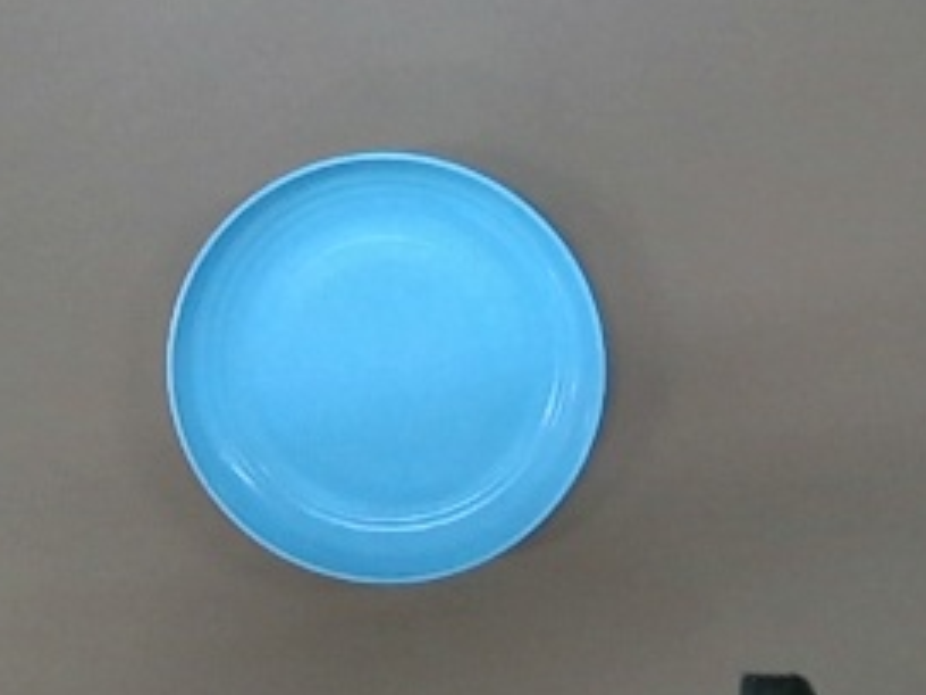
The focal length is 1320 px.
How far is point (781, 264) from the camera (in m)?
0.610
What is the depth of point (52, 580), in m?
0.630
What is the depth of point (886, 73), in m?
0.601
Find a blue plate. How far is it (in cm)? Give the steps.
Pixel: (382, 335)
Endpoints: (168, 367), (604, 367)
Apparent span = 604 − 168 = 436 px
Physical span ≈ 19.7 cm
Distance = focal length × physical span ÷ apparent span = 1320 × 19.7 ÷ 436 = 59.6 cm
